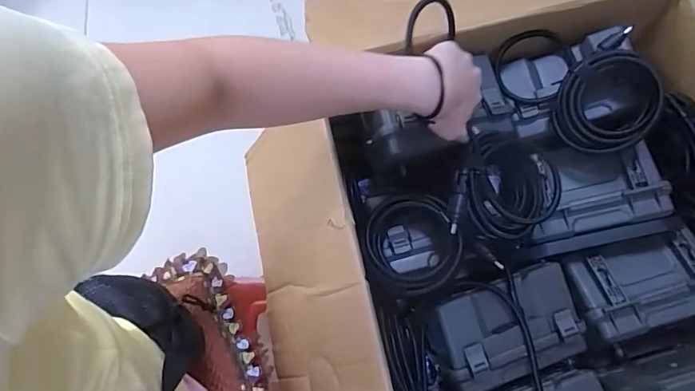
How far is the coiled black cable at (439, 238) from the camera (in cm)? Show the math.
Edge pixels: (411, 194), (411, 298)
True size ≈ 11.7 cm
Apparent size = 298 − 194 = 104 px
Focal length ≈ 450 px
Distance = focal length × true size / apparent size = 450 × 11.7 / 104 = 50.6 cm
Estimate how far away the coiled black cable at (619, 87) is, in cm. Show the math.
Edge pixels: (553, 106), (663, 105)
True size ≈ 12.4 cm
Apparent size = √((663 − 553)² + (106 − 105)²) = 110 px
Distance = focal length × true size / apparent size = 450 × 12.4 / 110 = 50.7 cm
